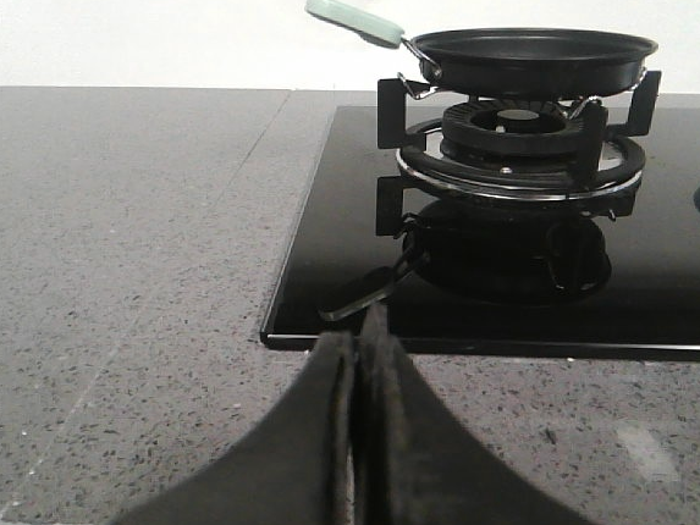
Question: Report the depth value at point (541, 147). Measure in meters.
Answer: Depth: 0.390 m.

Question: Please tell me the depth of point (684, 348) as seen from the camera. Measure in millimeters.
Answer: Roughly 244 mm.

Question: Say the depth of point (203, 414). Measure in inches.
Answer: Close to 8.6 in.

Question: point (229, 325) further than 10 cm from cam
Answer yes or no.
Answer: yes

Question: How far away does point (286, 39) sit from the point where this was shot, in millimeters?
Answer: That's 683 mm.

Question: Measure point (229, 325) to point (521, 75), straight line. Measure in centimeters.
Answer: About 22.2 cm, straight-line.

